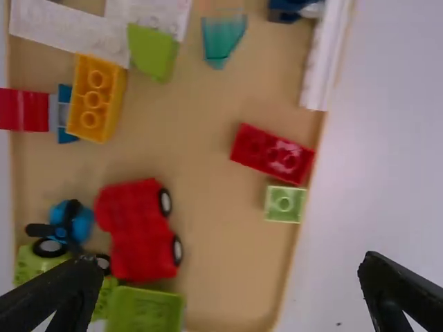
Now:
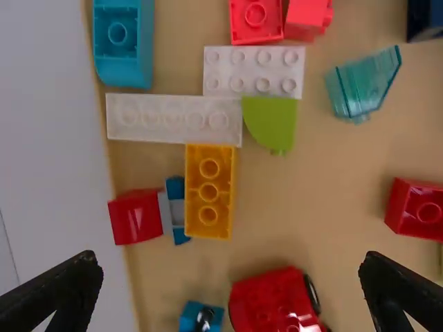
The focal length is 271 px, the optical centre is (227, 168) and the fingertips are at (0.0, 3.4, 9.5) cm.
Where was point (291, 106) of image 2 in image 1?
[167, 42]
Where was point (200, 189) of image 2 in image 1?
[86, 96]
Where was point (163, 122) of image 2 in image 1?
[64, 30]
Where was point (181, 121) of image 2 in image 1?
[81, 34]
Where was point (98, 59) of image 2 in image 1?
out of view
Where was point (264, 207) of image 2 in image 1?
[142, 127]
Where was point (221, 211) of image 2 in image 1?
[101, 118]
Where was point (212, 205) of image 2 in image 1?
[94, 112]
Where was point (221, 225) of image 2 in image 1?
[99, 130]
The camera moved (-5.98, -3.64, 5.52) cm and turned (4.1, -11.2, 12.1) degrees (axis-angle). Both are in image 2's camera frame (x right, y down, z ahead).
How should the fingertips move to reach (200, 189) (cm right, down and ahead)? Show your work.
Same point in image 1: (86, 96)
Lens distortion: small
Corrected for the turn = (86, 96) rotated by (-4.1, 11.2, -12.1) degrees = (140, 144)
Parallax in x = 140 - 200 = -60 px
Pixels from centre = 140 - 227 = -87 px
Depth = (focal length × move right - pixels from centre × move ahead) / parallax = (271 × (-5.98) - (-87) × 5.52) / (-60) = (-1620.58 - (-480.24)) / (-60) = -1140.34 / (-60) = 19.0 cm
Right of the camera = (x - centre x) × depth / focal length = (200 - 227) × 19.0 / 271 = -1.9 cm
Down from the camera = (y - centre y) × depth / focal length = (189 - 168) × 19.0 / 271 = 1.5 cm
From the fingertips = (right, down, depth) - fingertips = (-1.9, 1.5, 19.0) - (0.0, 3.4, 9.5) = (-1.9, -1.9, 9.5) cm
Would the fingertips close on that exact spot? no
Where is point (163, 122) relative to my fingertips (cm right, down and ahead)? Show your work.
Same point in image 1: (64, 30)
Lens distortion: small
Corrected for the turn = (64, 30) rotated by (-4.1, 11.2, -12.1) degrees = (113, 92)
Parallax in x = 113 - 163 = -50 px
Pixels from centre = 113 - 227 = -114 px
Depth = (focal length × move right - pixels from centre × move ahead) / parallax = (271 × (-5.98) - (-114) × 5.52) / (-50) = (-1620.58 - (-629.28)) / (-50) = -991.3 / (-50) = 19.8 cm
Right of the camera = (x - centre x) × depth / focal length = (163 - 227) × 19.8 / 271 = -4.7 cm
Down from the camera = (y - centre y) × depth / focal length = (122 - 168) × 19.8 / 271 = -3.4 cm
From the fingertips = (right, down, depth) - fingertips = (-4.7, -3.4, 19.8) - (0.0, 3.4, 9.5) = (-4.7, -6.8, 10.3) cm
Would the fingertips close on that exact spot? no
